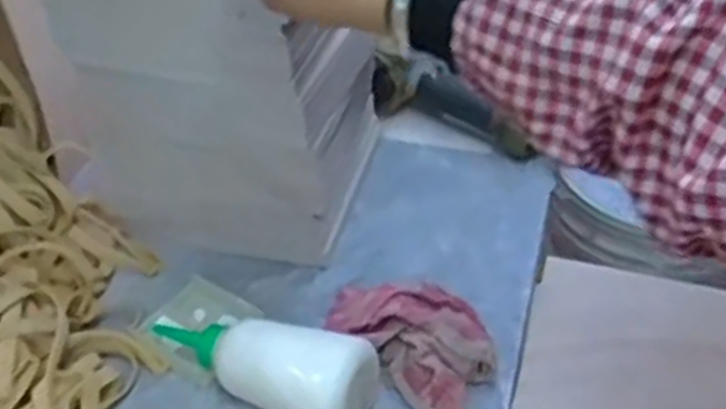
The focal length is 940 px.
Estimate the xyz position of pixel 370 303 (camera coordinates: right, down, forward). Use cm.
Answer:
(0.5, 6.8, 64.4)

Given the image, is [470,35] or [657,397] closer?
[470,35]

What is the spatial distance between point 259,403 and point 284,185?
159mm

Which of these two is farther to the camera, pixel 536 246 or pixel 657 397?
pixel 536 246

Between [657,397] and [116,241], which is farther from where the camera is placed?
[116,241]

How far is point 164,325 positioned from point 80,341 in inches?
2.21

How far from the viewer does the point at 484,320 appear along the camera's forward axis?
0.68 m

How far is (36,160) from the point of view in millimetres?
714

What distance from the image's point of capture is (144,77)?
654 mm

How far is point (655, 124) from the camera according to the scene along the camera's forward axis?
351 mm

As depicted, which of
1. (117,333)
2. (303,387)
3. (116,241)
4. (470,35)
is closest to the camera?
(470,35)

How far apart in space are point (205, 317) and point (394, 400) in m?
0.15

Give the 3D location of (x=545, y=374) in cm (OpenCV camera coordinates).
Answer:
(12.5, 11.6, 63.5)

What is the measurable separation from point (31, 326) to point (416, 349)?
0.815 ft

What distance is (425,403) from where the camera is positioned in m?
0.62

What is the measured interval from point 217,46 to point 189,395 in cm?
23.1

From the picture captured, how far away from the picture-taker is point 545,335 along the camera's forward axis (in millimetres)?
664

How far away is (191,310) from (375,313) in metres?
0.14

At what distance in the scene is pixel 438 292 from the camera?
2.176ft

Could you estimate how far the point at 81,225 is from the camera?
727 millimetres

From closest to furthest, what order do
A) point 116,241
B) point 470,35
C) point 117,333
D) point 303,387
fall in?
point 470,35 < point 303,387 < point 117,333 < point 116,241

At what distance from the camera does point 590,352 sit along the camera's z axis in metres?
0.65

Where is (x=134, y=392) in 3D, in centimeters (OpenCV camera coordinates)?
(-15.4, 12.7, 64.3)
